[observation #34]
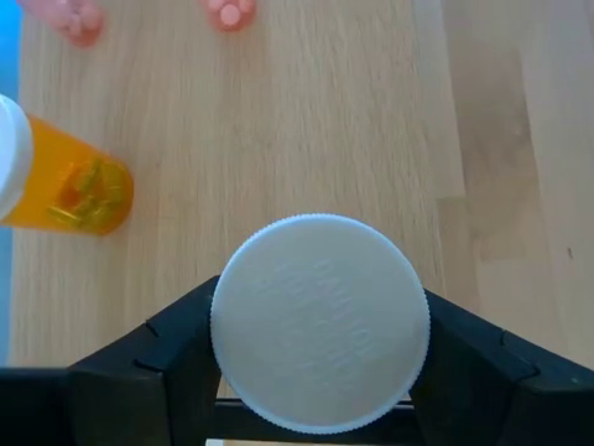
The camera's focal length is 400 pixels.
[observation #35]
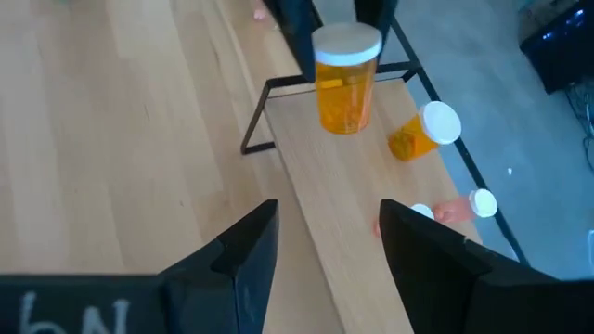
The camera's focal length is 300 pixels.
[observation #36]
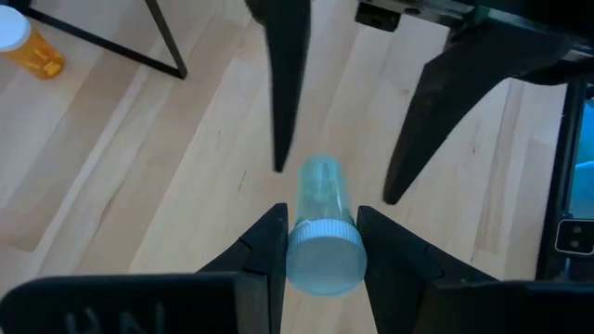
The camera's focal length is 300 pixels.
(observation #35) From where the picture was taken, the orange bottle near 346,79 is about 19.0 centimetres away.
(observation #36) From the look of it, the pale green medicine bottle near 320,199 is 11.2 centimetres from the camera.
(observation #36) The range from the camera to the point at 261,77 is 38.6 centimetres.
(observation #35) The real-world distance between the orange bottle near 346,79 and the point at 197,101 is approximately 32.2 centimetres.
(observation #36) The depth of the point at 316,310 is 33.8 centimetres.
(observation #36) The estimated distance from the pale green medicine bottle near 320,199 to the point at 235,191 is 25.4 centimetres.
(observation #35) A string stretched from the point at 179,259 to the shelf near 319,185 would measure 20.6 centimetres.
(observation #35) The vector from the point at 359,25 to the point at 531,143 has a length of 228.3 centimetres.
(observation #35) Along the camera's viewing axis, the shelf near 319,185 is 30.4 centimetres out.
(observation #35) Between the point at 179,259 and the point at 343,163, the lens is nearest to the point at 343,163.
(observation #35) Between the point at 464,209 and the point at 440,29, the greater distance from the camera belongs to the point at 440,29.
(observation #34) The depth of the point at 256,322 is 8.5 centimetres.
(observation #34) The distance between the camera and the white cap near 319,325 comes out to 8.5 centimetres.
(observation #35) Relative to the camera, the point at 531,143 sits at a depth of 192.3 centimetres.
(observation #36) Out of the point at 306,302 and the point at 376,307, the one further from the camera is the point at 306,302.
